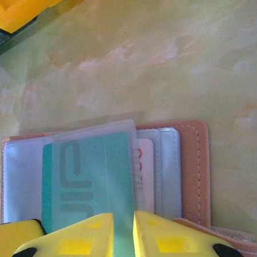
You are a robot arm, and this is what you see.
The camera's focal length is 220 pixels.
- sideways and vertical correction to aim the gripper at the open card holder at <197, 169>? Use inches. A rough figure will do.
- 1 inch to the right / 1 inch up
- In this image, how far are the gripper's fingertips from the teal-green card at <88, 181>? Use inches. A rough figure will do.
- 1 inch
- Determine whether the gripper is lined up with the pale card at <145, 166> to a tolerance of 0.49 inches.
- no
